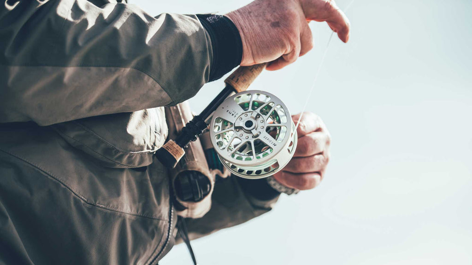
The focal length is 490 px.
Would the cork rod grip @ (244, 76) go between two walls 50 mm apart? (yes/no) Yes.
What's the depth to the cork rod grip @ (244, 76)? 567 mm or so.
